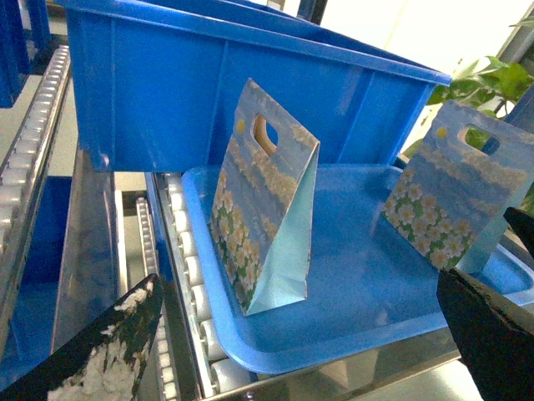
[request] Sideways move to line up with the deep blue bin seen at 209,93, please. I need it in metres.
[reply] Left: 0.076 metres.
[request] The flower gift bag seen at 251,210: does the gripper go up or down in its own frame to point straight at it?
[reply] Down.
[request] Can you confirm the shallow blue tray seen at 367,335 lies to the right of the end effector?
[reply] Yes.
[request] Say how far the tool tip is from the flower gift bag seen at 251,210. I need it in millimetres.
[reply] Roughly 169 millimetres.
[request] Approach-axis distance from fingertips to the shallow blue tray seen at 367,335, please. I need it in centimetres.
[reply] Roughly 8.7 centimetres.
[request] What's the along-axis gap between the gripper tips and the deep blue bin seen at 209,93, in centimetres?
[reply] Roughly 29.4 centimetres.
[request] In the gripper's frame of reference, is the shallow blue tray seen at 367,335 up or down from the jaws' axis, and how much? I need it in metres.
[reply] Down: 0.131 metres.
